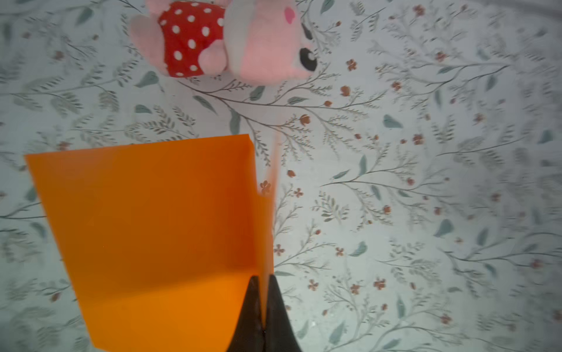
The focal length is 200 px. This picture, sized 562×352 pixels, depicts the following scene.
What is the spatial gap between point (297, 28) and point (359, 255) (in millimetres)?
274

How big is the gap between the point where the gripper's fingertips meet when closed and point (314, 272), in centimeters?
19.5

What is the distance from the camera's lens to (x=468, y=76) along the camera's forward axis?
30.7 cm

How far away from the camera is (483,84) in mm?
308

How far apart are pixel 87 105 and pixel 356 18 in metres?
0.401

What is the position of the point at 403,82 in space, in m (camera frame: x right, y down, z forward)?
(0.211, -0.131, 0.297)

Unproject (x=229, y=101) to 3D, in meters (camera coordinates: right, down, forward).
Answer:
(-0.049, -0.095, 0.274)

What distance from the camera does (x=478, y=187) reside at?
0.292 m

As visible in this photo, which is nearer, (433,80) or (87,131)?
(87,131)

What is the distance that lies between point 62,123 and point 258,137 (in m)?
0.254

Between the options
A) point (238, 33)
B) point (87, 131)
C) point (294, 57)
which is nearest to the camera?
point (238, 33)

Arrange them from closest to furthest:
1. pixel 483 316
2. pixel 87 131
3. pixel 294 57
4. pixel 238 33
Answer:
pixel 238 33
pixel 294 57
pixel 87 131
pixel 483 316

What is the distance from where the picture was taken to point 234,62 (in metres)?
0.207

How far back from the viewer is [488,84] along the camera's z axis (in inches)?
12.15

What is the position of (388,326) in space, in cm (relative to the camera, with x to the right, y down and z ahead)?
(16.8, 19.1, 26.4)

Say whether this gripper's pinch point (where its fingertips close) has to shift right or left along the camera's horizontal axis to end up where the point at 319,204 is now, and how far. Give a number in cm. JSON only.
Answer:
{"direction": "right", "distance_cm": 7.6}

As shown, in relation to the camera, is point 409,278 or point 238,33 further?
point 409,278

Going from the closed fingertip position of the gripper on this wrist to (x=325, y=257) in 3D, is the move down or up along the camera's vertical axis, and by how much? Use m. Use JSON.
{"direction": "down", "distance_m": 0.054}

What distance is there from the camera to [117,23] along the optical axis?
0.887 feet

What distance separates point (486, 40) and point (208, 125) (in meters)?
0.457

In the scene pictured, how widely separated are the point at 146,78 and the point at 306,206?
0.893 feet

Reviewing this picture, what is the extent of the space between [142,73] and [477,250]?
1.734 feet

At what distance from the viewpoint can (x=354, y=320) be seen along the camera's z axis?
0.856 feet

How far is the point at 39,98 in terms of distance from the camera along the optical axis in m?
0.254

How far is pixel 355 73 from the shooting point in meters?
0.293

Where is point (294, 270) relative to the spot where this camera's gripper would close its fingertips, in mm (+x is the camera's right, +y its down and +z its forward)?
(40, 68, 166)
